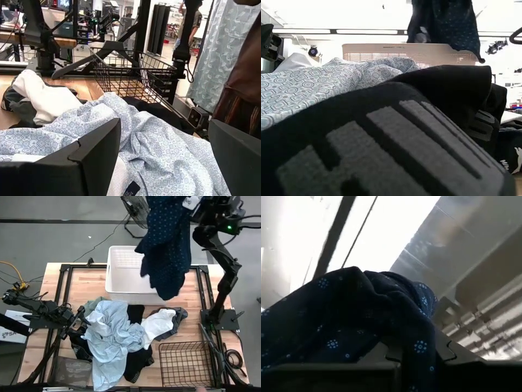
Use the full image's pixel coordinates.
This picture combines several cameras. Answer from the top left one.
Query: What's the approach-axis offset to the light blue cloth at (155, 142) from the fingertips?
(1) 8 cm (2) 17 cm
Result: (2)
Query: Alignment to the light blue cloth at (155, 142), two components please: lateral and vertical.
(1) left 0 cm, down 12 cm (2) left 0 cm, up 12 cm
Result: (1)
